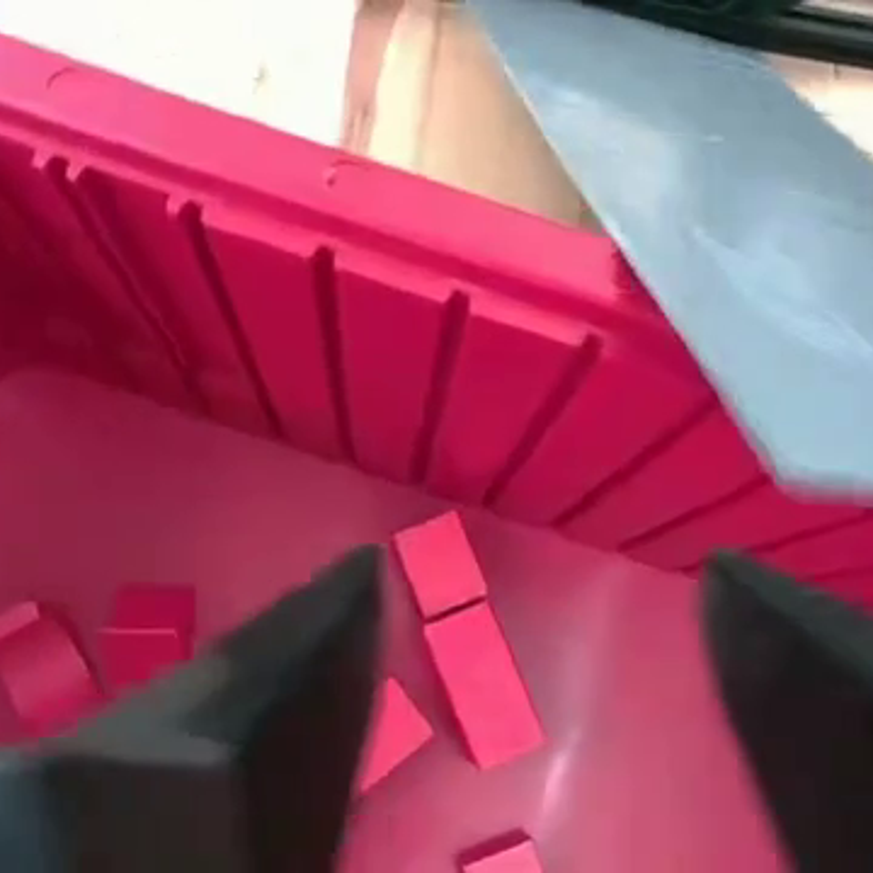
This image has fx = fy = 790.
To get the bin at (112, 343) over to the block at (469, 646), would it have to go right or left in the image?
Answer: Right.
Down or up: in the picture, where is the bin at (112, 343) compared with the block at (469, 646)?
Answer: Up.
